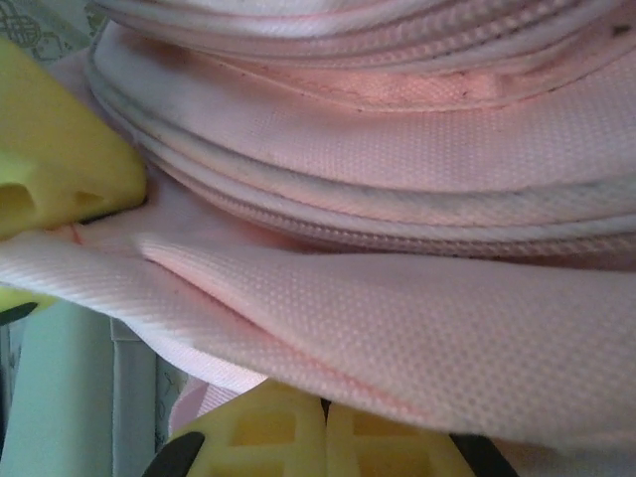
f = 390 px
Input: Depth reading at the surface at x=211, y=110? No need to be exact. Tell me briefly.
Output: 8 centimeters, roughly.
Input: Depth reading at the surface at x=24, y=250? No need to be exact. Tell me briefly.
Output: 7 centimeters, roughly.
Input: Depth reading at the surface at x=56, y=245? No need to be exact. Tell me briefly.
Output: 7 centimeters, roughly.
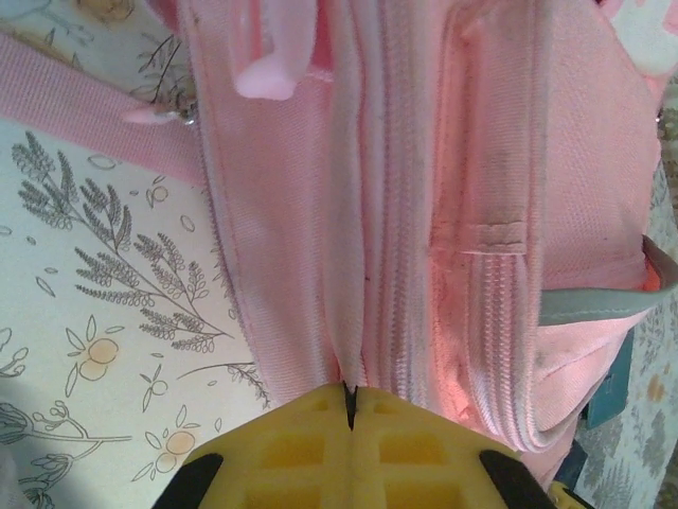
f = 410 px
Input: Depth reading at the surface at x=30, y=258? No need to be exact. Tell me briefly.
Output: 15 centimeters, roughly.
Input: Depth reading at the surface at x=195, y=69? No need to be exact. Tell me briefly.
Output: 15 centimeters, roughly.
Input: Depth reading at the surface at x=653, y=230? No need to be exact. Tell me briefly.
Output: 51 centimeters, roughly.
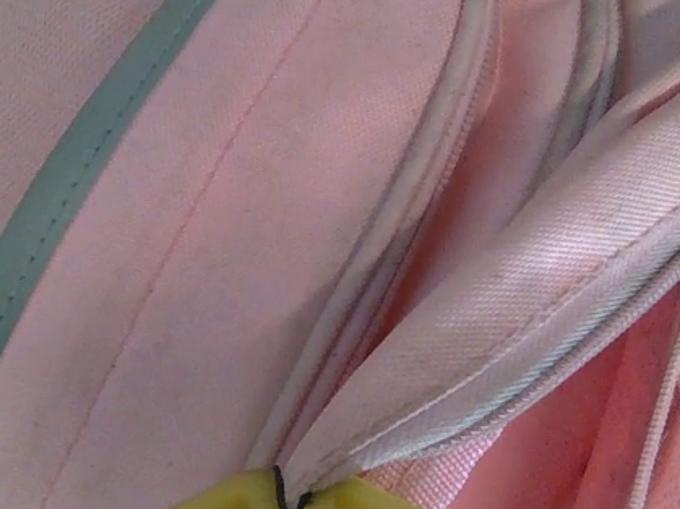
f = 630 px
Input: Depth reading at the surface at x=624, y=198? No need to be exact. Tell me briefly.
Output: 11 centimeters, roughly.
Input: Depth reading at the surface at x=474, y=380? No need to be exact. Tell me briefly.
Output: 9 centimeters, roughly.
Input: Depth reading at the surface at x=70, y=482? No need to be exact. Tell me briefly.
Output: 10 centimeters, roughly.
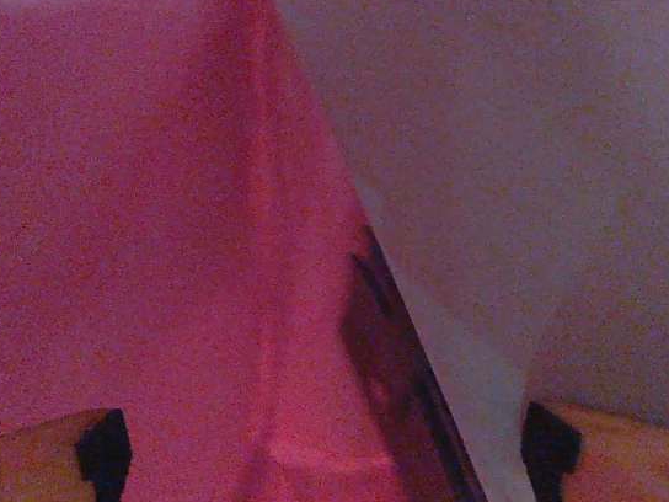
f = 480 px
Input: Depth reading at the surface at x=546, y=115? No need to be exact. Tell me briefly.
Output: 8 centimeters, roughly.
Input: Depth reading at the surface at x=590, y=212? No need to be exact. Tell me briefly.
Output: 8 centimeters, roughly.
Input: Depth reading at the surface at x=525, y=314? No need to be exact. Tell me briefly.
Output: 9 centimeters, roughly.
